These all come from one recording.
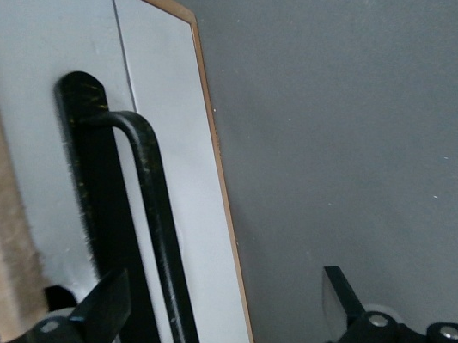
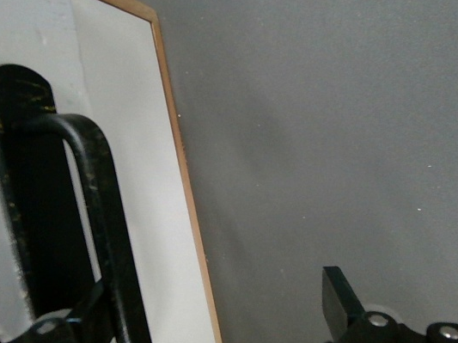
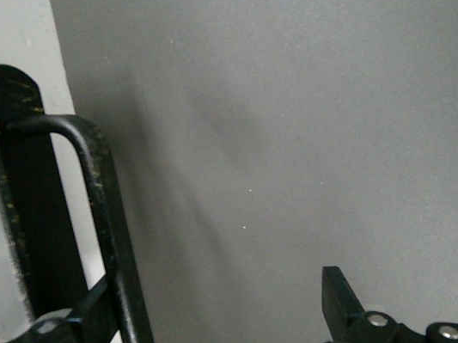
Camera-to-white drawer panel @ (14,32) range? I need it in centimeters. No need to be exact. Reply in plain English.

Around 15 cm.

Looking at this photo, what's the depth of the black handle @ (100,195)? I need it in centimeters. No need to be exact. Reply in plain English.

Looks like 12 cm.

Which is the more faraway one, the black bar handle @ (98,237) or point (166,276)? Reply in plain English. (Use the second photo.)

I'd go with point (166,276).

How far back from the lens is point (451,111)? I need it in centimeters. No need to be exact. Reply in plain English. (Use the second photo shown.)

The camera is 22 cm from point (451,111).

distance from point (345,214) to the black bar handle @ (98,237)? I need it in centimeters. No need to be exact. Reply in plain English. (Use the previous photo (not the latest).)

That's roughly 19 cm.

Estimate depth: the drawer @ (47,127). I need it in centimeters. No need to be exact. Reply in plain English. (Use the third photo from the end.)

Somewhere near 14 cm.

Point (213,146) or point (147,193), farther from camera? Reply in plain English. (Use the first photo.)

Point (213,146) is the farther one.

